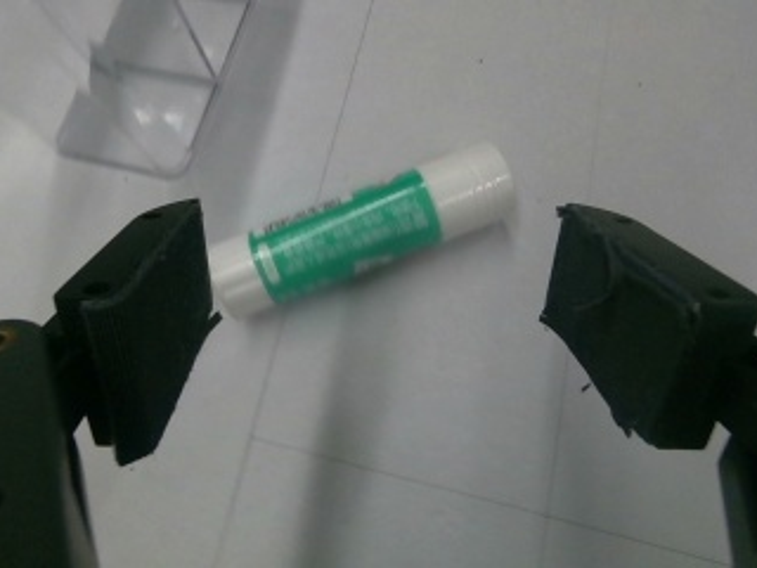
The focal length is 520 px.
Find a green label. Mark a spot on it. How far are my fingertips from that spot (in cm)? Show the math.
Where the fingertips would meet: at (368, 262), depth ≈ 10.8 cm
Green label: at (360, 226), depth ≈ 15.4 cm
Ahead = object depth − fingertip depth = 15.4 − 10.8 = 4.6 cm
Right of the fingertips ≈ 0.0 cm
Down from the fingertips ≈ -1.3 cm
Straight-line distance = √(ahead² + right² + down²) = √(4.6² + 0.0² + (-1.3)²) = 4.8 cm
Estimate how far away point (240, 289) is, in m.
0.156
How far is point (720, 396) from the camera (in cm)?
7.7
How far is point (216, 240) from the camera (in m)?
0.184
